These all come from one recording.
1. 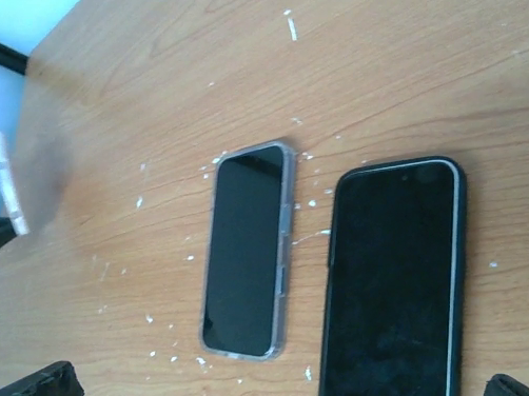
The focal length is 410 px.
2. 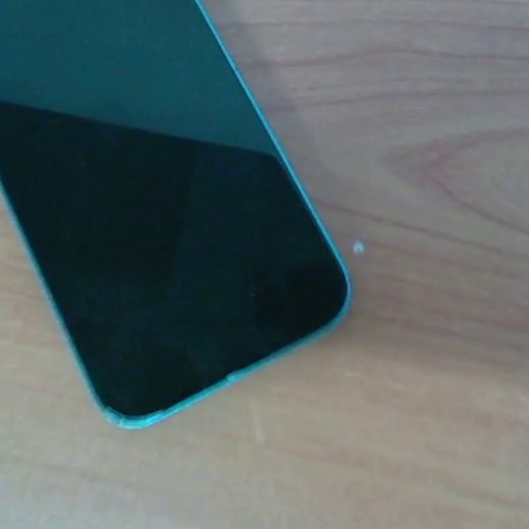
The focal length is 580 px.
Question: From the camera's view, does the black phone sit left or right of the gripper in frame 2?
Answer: left

